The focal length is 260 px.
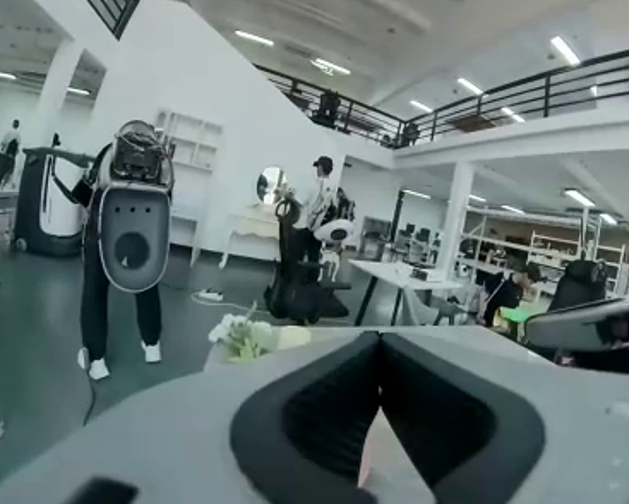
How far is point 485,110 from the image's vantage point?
356.8 cm

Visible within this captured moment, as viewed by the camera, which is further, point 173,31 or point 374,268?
point 173,31

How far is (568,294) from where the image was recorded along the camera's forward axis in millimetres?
1376

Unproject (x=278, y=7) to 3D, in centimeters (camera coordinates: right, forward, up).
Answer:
(-134.6, 520.1, 635.4)

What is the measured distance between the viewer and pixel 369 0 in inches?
165.77

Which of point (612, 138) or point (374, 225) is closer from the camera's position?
point (612, 138)

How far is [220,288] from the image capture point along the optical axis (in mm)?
2990

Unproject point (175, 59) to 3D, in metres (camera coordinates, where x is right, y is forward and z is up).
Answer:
(-2.188, 3.068, 2.649)

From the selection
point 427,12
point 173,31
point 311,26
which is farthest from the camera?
point 311,26

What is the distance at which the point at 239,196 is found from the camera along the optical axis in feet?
12.59

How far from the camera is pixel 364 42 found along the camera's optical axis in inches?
229.27

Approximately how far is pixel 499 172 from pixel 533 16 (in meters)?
3.16

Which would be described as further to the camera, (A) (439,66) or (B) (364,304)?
(A) (439,66)

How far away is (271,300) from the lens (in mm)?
1887

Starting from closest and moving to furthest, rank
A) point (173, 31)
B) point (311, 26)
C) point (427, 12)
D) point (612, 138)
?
point (612, 138) → point (173, 31) → point (427, 12) → point (311, 26)

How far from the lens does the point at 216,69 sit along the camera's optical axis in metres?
3.26

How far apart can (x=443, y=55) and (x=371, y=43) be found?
101.02 inches

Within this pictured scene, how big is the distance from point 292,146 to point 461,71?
5.74 meters

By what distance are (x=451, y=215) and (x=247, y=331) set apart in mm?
4058

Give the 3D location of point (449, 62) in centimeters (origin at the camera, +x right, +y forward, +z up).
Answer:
(285.3, 422.9, 418.2)

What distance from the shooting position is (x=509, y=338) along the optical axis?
157.6 centimetres

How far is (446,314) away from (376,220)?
577.8 centimetres

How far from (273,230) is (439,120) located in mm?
4439
